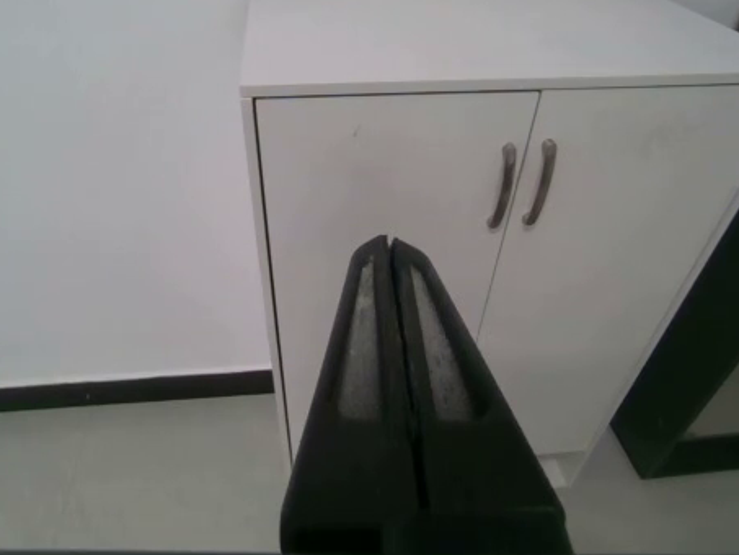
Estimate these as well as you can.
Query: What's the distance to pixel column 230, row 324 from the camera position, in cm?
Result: Approx. 104.1 cm.
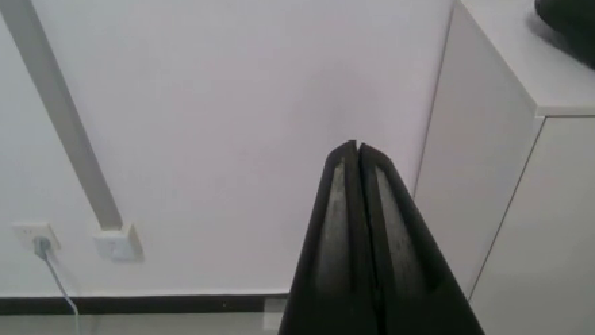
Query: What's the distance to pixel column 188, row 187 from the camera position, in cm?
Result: Approx. 86.3 cm.
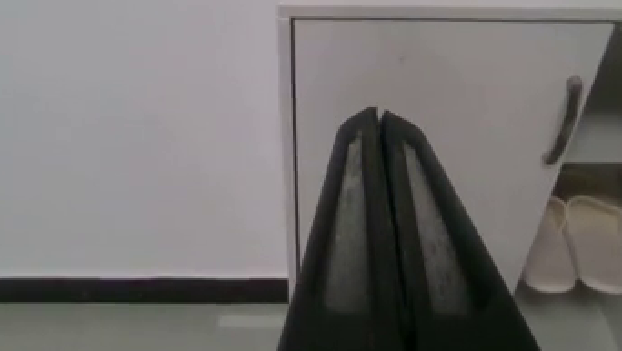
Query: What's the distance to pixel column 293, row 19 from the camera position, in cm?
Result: Approx. 44.3 cm.
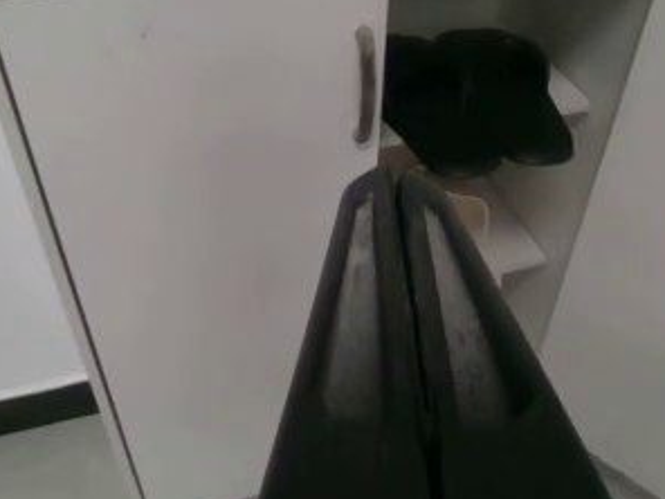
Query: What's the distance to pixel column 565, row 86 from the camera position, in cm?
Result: Approx. 75.8 cm.
